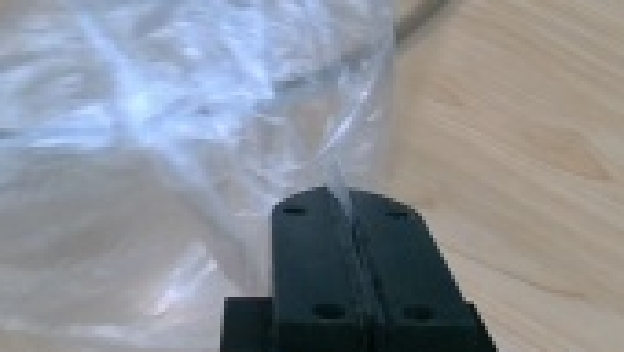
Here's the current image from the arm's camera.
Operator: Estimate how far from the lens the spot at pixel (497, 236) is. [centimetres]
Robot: I'd estimate 30.7cm.
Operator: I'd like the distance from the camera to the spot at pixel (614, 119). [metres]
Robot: 0.359m.
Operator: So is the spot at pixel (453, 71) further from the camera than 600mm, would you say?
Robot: no
